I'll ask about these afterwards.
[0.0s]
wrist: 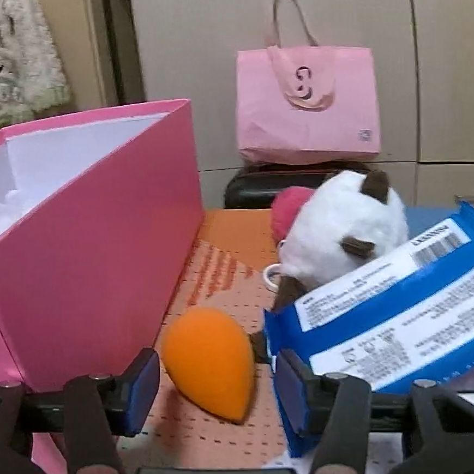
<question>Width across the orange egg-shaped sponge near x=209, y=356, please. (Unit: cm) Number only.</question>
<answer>4.7</answer>
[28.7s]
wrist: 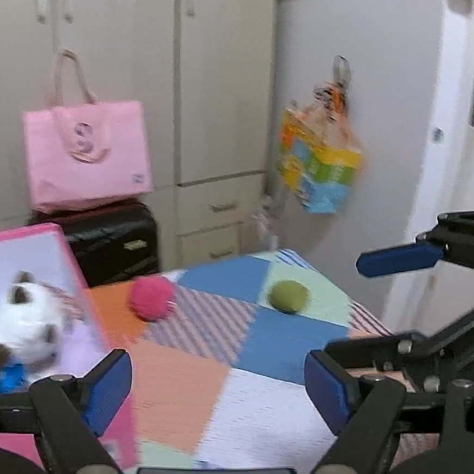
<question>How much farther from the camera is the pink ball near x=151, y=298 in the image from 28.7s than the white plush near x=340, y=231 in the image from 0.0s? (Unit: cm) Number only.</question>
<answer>27.6</answer>
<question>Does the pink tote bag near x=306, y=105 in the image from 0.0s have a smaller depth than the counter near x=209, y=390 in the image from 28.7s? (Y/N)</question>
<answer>N</answer>
